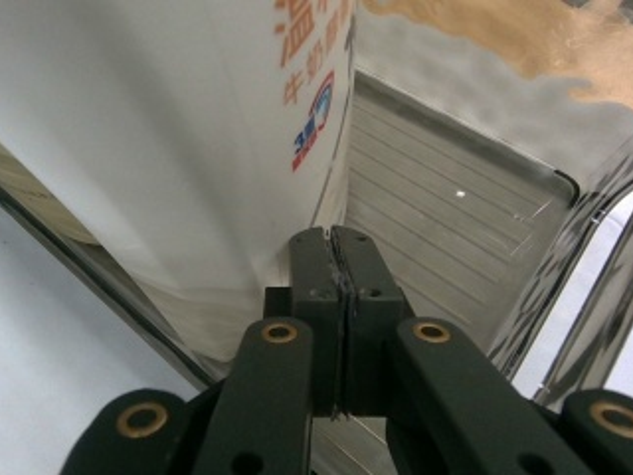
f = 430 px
Which is further off, the spot at pixel x=143, y=331 or the spot at pixel x=372, y=196?
spot at pixel x=372, y=196
Give an estimate of the distance between the spot at pixel x=588, y=137 and the spot at pixel x=521, y=95. Use mm. Just the number.
28
How far does the spot at pixel x=588, y=137 lie from the point of view of this shot in mm? Just the number.
165
Depth estimate for the spot at pixel x=622, y=165, please. Use mm. Just the number.
151
